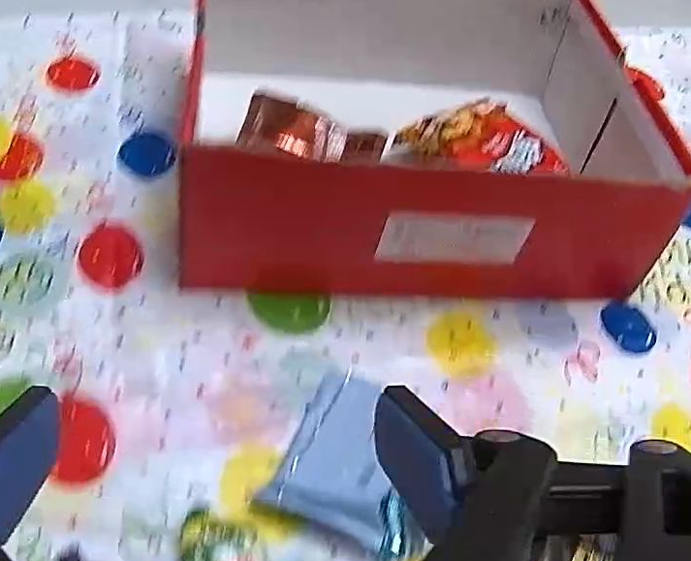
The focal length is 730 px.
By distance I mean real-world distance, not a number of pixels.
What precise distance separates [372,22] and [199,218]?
23.5cm

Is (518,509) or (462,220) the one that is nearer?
(518,509)

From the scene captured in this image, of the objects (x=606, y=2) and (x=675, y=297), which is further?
(x=606, y=2)

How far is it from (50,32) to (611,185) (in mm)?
436

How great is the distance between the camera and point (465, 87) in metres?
0.550

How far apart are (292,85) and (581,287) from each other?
10.01 inches

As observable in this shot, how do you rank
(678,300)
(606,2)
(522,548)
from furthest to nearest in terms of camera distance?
(606,2)
(678,300)
(522,548)

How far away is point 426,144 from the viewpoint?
1.553 ft

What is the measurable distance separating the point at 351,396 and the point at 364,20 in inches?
10.97

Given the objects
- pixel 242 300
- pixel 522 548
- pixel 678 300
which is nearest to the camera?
pixel 522 548

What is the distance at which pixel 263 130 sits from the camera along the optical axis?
415 millimetres

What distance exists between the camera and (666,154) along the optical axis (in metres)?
0.390

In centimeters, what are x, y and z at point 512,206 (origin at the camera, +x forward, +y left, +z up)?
(35.5, -8.4, 3.5)

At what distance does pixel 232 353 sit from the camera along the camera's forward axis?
37.0 centimetres

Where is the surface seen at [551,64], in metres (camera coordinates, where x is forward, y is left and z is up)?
(0.538, -0.167, 0.165)

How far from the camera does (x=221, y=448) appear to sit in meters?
0.337

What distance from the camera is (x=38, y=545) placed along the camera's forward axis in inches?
11.32

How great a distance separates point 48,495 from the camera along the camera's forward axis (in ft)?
0.995

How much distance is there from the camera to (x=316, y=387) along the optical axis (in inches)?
14.48

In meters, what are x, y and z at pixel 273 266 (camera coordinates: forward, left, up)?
(0.379, 0.037, 0.007)

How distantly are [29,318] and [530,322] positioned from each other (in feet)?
0.926

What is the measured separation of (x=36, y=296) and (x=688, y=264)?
1.399 feet
